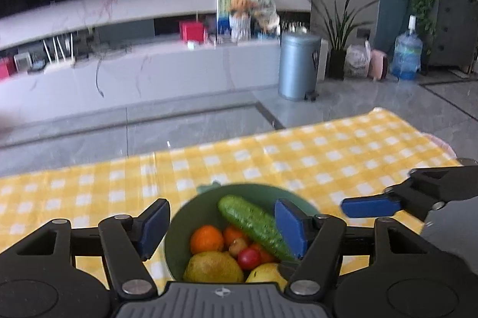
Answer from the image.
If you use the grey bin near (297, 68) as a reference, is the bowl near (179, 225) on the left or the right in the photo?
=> left
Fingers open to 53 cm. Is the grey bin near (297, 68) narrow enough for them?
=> yep
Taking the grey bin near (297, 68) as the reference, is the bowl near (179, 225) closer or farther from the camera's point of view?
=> closer
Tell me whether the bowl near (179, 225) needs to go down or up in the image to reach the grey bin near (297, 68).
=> up
